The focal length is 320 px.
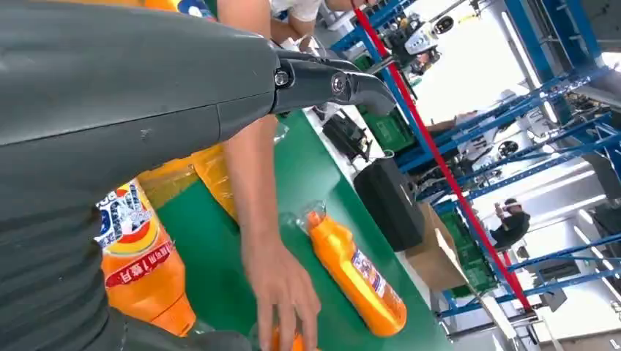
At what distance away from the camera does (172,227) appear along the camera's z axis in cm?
38.1

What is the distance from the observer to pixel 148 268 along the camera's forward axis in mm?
260

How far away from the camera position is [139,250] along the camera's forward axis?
0.843 feet

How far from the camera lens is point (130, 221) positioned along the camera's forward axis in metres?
0.26

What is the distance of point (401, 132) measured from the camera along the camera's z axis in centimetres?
263.9

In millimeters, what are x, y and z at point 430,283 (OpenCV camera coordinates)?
(404, 370, 1091)

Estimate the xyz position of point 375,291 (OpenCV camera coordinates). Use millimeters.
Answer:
(116, 220, 603)

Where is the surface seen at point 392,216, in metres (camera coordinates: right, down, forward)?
(0.231, 0.117, 0.934)

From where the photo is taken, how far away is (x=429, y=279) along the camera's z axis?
1.08m

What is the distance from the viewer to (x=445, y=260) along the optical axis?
102.4 centimetres

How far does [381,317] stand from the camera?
605 millimetres

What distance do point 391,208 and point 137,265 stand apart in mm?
774

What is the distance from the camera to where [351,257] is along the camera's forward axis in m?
0.59
